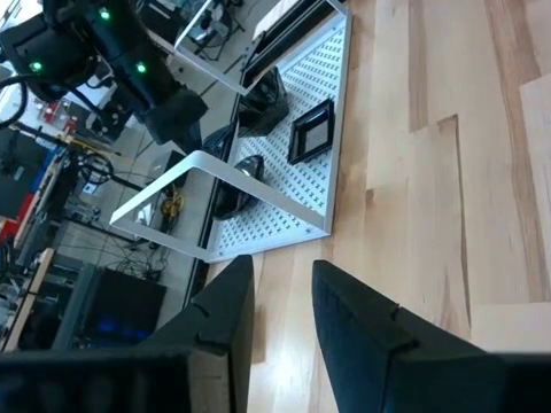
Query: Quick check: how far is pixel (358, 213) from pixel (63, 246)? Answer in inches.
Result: Around 142.3 inches, point to point.
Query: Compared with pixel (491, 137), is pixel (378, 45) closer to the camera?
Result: no
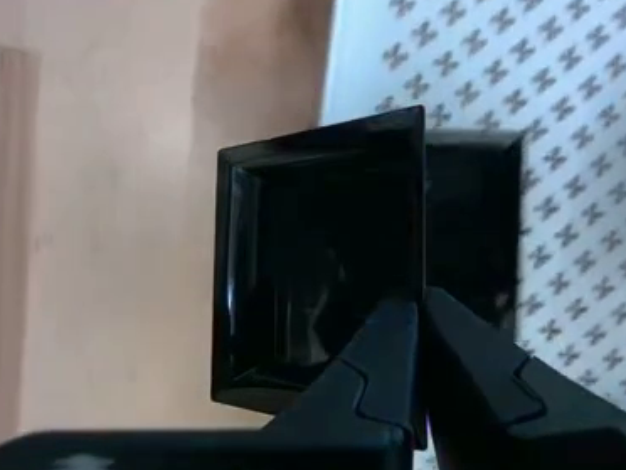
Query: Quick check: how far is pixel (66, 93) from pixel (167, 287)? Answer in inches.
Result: Around 2.5 inches, point to point.
